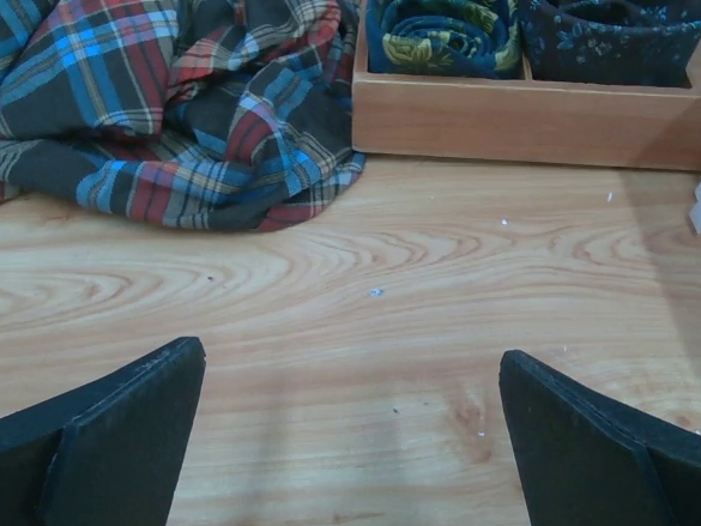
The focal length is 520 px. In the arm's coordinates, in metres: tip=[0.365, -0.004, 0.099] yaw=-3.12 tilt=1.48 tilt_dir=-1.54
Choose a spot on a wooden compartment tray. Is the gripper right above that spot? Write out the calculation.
Wooden compartment tray: at (530, 120)
Going straight down, the gripper lands at: (364, 452)
Gap right in the picture ≈ 0.089 m
Gap up in the picture ≈ 0.164 m
Picture right, in the arm's axes = (cos(yaw), sin(yaw)) = (cos(-3.12), sin(-3.12)) = (-1.000, -0.022)
Picture up, in the arm's axes = (-sin(yaw), cos(yaw)) = (0.022, -1.000)
Move = gap right · picture right + gap up · picture up = 0.089 · (-1.000, -0.022) + 0.164 · (0.022, -1.000) = (-0.085, -0.166) m
New position = tip + move = (0.365, -0.004) + (-0.085, -0.166) = (0.280, -0.170) m
Length of the move = √((-0.085)² + (-0.166)²) = 0.186 m
Lined up (within 0.02 m)? 0.186 ≥ 0.02, so no
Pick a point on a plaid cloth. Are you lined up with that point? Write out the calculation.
Plaid cloth: at (156, 110)
Going straight down, the gripper lands at: (364, 452)
Gap right in the picture ≈ -0.114 m
Gap up in the picture ≈ 0.173 m
Picture right, in the arm's axes = (cos(yaw), sin(yaw)) = (cos(-3.12), sin(-3.12)) = (-1.000, -0.022)
Picture up, in the arm's axes = (-sin(yaw), cos(yaw)) = (0.022, -1.000)
Move = gap right · picture right + gap up · picture up = -0.114 · (-1.000, -0.022) + 0.173 · (0.022, -1.000) = (0.118, -0.170) m
New position = tip + move = (0.365, -0.004) + (0.118, -0.170) = (0.483, -0.174) m
Length of the move = √(0.118² + (-0.170)²) = 0.207 m
Lined up (within 0.02 m)? 0.207 ≥ 0.02, so no
